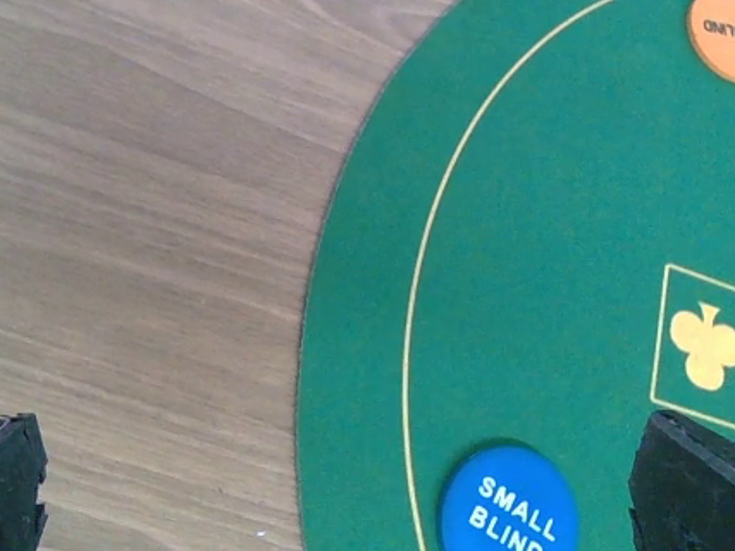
Looking across the image horizontally, which side of the blue chip are the gripper fingers on? Answer in JSON.
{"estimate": "left"}
Determine whether the gripper fingers lie to the left or right of the orange disc in image coordinates. Answer in JSON.
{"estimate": "left"}
Is it true that advancing the gripper 20 cm would make its fingertips overshoot the orange disc? Answer in JSON.
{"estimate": false}
Would moving the gripper ahead by 6 cm leave its fingertips short of the blue chip? Answer in JSON.
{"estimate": true}
